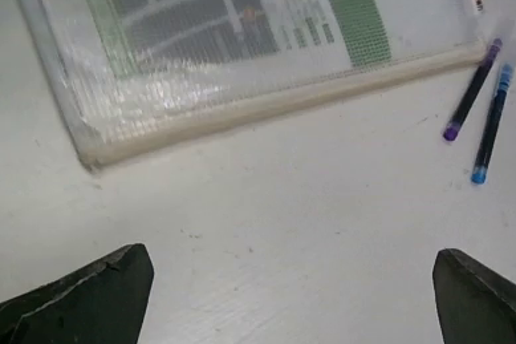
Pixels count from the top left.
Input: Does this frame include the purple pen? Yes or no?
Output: Yes.
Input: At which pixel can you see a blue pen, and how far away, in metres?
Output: (491, 122), 0.416 m
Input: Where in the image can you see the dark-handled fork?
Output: Dark-handled fork not found.
